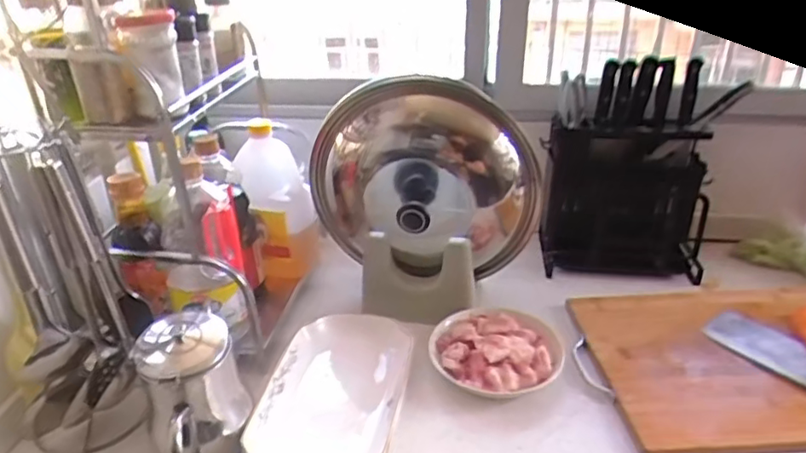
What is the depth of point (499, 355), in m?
0.765
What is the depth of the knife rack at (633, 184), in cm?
93.4
